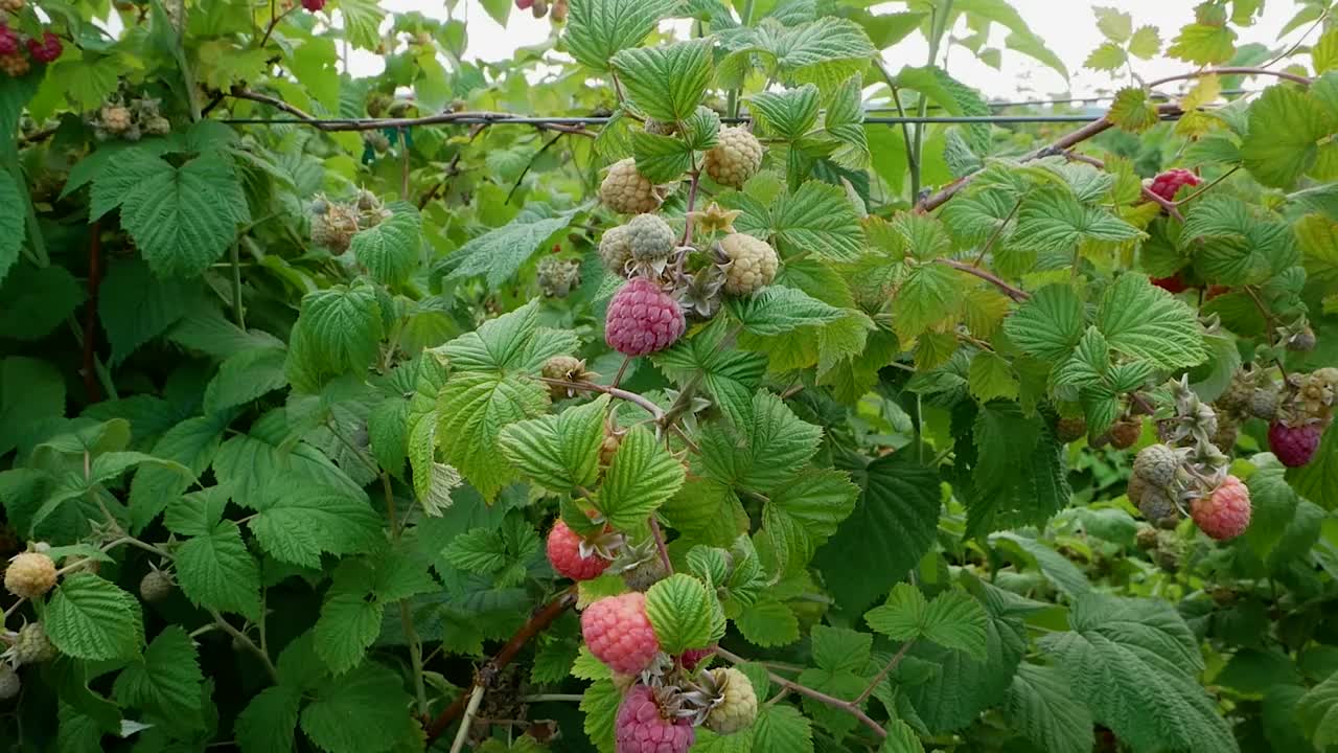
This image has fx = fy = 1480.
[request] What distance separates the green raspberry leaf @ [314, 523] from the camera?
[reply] 60.2cm
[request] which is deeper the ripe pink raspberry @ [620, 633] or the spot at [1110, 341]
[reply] The spot at [1110, 341]
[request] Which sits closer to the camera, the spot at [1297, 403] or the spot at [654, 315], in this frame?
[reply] The spot at [654, 315]
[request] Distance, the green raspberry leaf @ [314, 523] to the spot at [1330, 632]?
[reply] 62.9cm
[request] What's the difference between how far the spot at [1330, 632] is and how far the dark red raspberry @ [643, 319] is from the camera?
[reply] 49.8cm
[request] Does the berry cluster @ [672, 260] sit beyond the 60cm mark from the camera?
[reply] No
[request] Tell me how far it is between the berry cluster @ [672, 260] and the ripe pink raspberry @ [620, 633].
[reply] 10.5cm
